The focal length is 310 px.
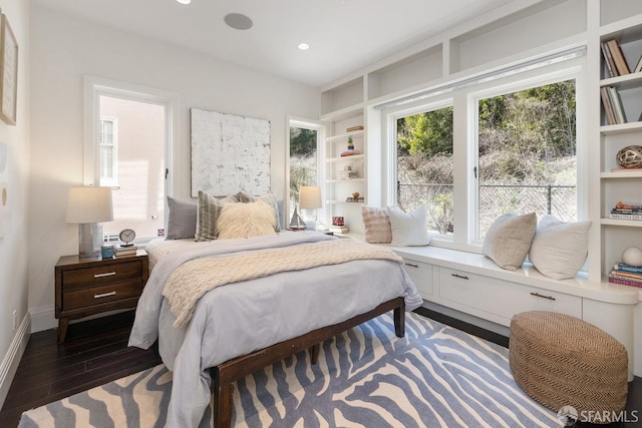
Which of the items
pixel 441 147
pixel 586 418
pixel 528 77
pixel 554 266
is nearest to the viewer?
pixel 586 418

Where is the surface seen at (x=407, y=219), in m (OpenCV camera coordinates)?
(0.98, 0.06, 3.52)

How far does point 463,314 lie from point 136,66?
3973 millimetres

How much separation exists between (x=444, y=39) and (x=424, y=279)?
2.38 metres

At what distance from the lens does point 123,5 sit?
8.56 ft

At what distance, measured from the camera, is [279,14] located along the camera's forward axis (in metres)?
2.74

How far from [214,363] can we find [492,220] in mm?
2851

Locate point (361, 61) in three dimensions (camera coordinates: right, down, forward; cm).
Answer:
(49, -184, 376)

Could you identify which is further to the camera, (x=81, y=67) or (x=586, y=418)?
(x=81, y=67)

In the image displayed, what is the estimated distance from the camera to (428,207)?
368 cm

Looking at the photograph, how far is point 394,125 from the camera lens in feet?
13.4

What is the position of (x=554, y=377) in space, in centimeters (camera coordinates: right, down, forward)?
(126, 88, 168)

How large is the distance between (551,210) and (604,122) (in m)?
0.82

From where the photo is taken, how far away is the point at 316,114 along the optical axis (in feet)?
15.1

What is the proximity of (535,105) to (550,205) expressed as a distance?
0.91 m

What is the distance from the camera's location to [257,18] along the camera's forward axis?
110 inches

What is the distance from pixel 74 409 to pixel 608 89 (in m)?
3.84

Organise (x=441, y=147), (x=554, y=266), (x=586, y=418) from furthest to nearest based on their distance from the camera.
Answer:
1. (x=441, y=147)
2. (x=554, y=266)
3. (x=586, y=418)

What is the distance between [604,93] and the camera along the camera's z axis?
7.02 ft

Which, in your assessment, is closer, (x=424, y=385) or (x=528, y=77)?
(x=424, y=385)

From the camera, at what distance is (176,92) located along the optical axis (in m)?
3.33

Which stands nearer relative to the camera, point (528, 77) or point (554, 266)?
point (554, 266)

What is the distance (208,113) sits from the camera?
3512 mm
